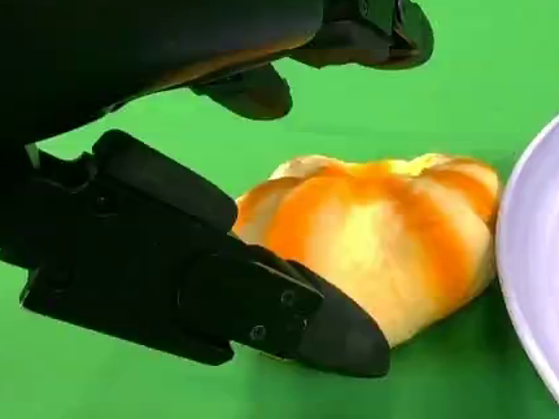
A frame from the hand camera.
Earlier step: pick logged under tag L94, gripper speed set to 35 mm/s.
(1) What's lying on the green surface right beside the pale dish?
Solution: an orange-and-cream bread roll
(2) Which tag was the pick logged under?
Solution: L94
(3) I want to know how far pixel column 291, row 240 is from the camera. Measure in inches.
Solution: roughly 6.0 inches
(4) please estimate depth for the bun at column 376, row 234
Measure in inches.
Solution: roughly 5.9 inches
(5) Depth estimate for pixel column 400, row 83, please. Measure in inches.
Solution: roughly 11.8 inches
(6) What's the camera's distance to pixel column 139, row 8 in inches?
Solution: roughly 2.5 inches
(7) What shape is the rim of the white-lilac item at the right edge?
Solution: curved, looks round
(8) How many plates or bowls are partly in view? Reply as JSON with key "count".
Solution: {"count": 1}
